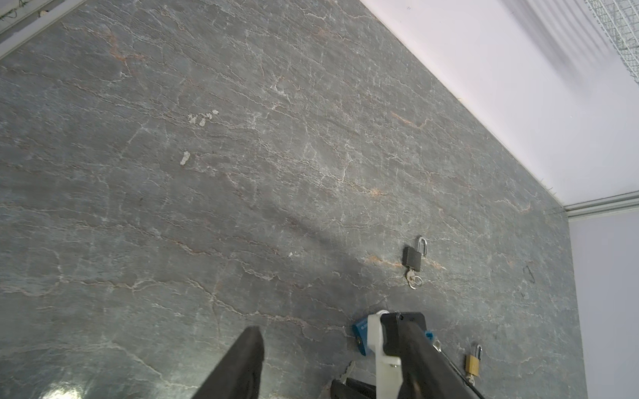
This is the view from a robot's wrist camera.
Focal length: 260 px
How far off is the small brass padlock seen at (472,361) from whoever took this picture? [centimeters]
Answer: Looks like 41.2 cm.
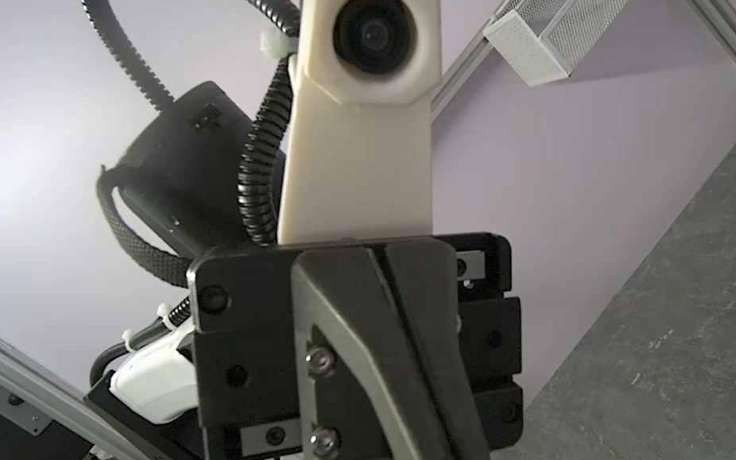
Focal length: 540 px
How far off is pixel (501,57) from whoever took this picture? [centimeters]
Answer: Looks like 78.4 cm.
